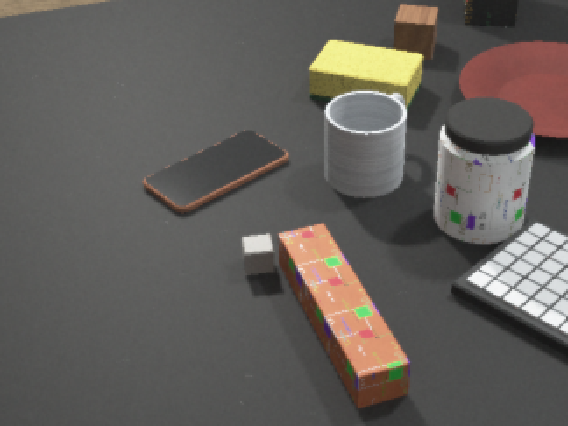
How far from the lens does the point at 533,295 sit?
2.985 ft

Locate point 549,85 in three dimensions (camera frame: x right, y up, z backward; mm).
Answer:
(307, 148, -1217)

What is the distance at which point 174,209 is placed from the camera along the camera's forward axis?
1.04 metres

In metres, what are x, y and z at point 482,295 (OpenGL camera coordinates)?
(0.173, -0.072, -0.911)

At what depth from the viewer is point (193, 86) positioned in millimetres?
1235

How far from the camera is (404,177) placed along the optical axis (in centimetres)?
108.0

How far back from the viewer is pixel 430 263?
0.97m

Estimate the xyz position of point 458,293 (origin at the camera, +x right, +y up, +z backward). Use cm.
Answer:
(15.4, -7.1, -92.7)

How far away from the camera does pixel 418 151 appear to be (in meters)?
1.12

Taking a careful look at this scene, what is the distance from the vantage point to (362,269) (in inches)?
38.01

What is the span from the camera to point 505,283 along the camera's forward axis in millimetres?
920

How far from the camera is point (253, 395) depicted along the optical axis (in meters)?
0.84
